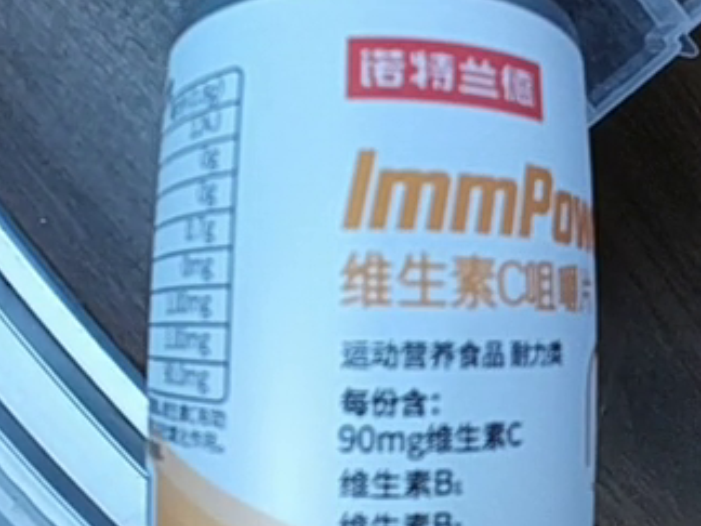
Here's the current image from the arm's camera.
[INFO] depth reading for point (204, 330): 6.8 cm
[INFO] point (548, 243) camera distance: 7.0 cm
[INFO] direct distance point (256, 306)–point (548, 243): 2.8 cm
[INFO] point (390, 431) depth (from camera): 6.3 cm
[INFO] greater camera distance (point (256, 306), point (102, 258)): Point (102, 258)
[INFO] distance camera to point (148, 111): 15.6 cm
